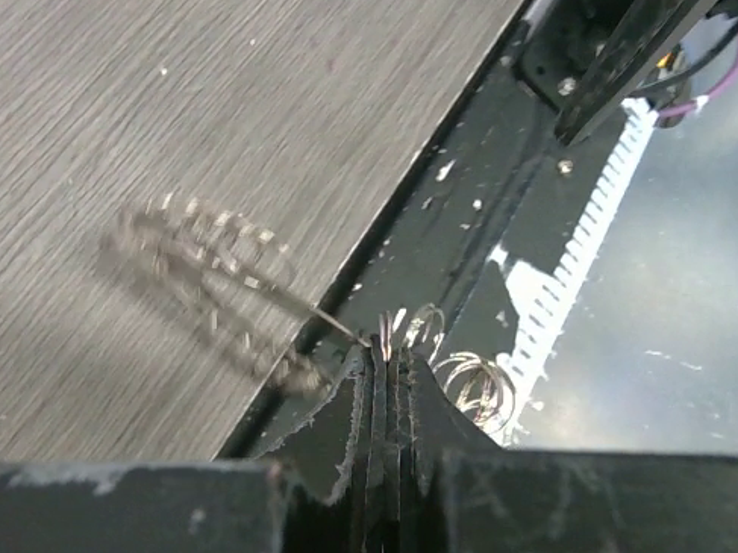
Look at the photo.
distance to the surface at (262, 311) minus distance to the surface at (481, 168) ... -6.5 cm
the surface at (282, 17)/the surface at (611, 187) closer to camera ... the surface at (282, 17)
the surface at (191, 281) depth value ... 28.5 cm
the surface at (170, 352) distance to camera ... 27.7 cm
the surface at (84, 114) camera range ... 27.6 cm
